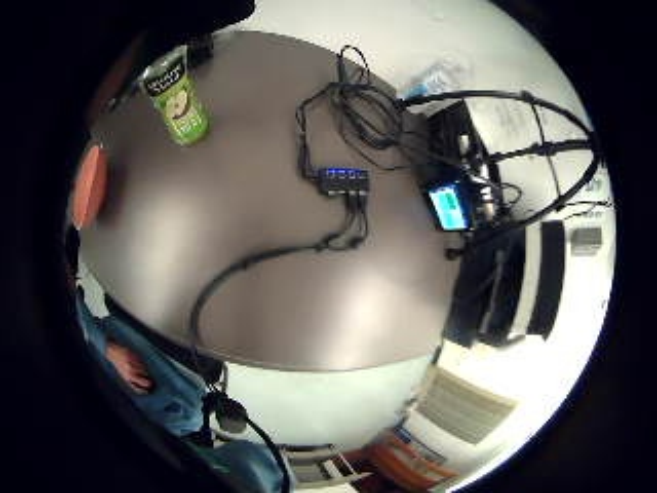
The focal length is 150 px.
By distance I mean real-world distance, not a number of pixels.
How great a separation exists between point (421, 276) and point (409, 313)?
8.9 cm

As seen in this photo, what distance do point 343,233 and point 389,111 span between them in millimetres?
324

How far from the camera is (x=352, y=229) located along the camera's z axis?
0.857 feet

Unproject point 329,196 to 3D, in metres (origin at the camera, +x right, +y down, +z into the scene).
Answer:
(-0.006, -0.067, 0.246)

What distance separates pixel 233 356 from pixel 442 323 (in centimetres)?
52.3

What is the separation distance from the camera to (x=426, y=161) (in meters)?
0.334

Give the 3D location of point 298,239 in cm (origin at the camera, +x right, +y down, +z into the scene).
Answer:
(-5.2, 0.3, 22.9)

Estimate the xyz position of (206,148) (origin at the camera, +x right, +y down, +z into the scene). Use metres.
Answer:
(-0.199, -0.139, 0.174)

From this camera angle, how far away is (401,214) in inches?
11.83

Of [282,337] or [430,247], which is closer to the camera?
[282,337]

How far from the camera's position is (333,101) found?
0.255 meters

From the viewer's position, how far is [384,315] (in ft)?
0.926

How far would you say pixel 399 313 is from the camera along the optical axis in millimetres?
295

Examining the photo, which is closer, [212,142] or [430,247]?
[212,142]

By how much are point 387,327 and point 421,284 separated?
0.127 metres

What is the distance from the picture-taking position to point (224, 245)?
191 millimetres

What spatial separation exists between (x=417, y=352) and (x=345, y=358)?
22.9 cm

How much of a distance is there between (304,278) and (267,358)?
158 millimetres

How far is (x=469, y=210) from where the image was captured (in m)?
0.260

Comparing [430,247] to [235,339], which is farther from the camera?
[430,247]

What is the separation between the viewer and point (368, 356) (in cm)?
26.8
